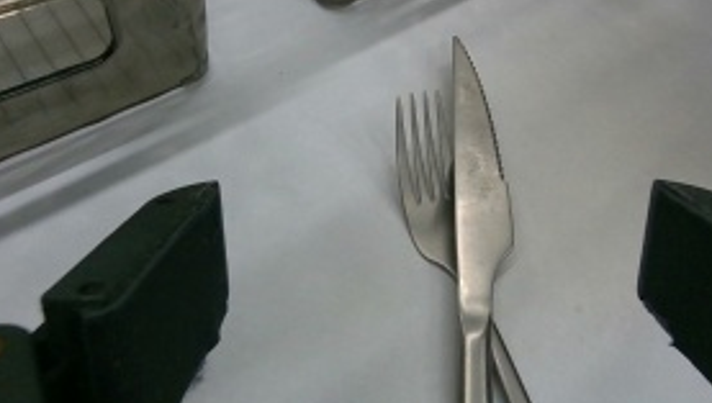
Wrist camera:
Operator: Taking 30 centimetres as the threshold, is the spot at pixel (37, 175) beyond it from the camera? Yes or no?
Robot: No.
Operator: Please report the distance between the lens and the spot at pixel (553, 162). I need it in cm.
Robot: 22.8 centimetres.
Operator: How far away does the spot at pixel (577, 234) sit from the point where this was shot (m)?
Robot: 0.214 metres.
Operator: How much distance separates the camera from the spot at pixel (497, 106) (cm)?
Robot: 23.7 centimetres.
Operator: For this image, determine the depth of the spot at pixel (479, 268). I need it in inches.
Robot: 7.5 inches.
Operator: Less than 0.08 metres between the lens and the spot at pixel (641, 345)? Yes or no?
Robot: No.
